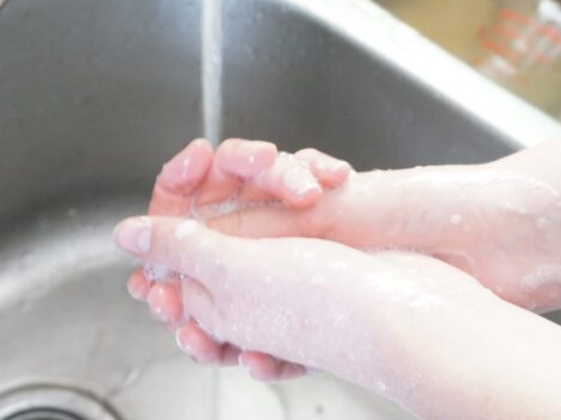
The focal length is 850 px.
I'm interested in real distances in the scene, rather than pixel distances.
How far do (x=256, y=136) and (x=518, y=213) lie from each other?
0.91 ft

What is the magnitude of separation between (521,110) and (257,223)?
19 centimetres

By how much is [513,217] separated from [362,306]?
123 millimetres

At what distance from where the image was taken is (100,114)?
27.6 inches

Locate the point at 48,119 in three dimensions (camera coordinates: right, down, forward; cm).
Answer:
(-19, -7, 68)

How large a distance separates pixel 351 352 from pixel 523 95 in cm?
40

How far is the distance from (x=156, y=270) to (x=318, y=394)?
7.8 inches

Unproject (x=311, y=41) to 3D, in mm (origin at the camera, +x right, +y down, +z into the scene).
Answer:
(22, -125, 631)

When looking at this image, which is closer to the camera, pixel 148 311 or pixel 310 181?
pixel 310 181

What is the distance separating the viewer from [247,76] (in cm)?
68

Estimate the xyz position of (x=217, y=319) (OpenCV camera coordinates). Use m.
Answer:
(-0.04, 0.07, 0.51)

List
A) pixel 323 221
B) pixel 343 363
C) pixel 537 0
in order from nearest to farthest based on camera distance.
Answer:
1. pixel 343 363
2. pixel 323 221
3. pixel 537 0

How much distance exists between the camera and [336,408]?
679mm

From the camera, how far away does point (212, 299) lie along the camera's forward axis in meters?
0.51

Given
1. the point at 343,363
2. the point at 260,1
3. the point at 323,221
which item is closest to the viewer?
the point at 343,363

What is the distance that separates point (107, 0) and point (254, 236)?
0.76 feet

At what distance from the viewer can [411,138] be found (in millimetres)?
619

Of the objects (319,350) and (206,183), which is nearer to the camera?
(319,350)

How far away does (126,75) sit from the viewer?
686 millimetres

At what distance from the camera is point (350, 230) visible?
52 centimetres

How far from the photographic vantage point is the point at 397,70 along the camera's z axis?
1.94 feet

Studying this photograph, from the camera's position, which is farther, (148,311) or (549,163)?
(148,311)

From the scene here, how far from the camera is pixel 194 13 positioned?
0.65 metres
